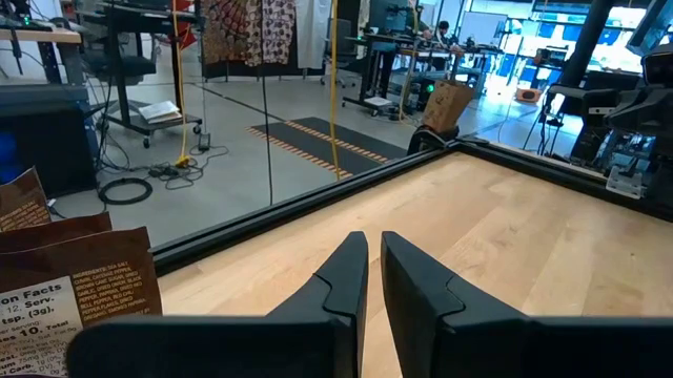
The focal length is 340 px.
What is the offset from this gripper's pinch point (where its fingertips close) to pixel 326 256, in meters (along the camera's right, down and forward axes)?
(-0.024, 0.049, 0.253)

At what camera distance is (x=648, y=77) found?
471mm

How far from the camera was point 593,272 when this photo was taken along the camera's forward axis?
39.6 cm

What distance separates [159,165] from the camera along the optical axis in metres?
2.418

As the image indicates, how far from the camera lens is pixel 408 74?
14.689 feet

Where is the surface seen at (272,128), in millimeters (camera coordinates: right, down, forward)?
(-680, -656, 3488)

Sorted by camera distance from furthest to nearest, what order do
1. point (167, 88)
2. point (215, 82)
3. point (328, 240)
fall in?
point (215, 82), point (167, 88), point (328, 240)

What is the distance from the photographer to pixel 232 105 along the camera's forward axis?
4.100m

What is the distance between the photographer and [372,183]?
21.36 inches

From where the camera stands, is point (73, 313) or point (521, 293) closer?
point (73, 313)

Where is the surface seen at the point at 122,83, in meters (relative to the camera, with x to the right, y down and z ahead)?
(-1.647, -0.830, 2.564)

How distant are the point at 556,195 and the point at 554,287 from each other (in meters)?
0.295

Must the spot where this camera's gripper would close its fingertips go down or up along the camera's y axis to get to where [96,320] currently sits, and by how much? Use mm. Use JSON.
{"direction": "down", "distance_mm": 41}

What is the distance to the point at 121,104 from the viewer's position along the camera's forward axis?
263.3cm

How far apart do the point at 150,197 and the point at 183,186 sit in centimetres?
22.6

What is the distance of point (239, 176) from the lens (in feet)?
7.928

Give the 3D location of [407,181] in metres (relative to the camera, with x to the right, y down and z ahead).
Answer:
(0.114, -0.019, 0.573)

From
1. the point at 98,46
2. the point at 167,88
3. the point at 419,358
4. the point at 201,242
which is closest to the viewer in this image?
the point at 419,358

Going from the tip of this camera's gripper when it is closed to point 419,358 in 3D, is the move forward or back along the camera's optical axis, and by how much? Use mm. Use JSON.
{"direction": "back", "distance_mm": 39}

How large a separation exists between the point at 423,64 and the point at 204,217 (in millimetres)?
3895

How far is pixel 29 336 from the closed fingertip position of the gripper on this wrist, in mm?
159

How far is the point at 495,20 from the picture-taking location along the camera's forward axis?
13.998 feet

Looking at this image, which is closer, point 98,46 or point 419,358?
point 419,358

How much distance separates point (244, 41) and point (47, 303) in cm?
548.0

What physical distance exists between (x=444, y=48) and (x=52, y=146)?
4242 mm

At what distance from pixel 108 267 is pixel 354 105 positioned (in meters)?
4.897
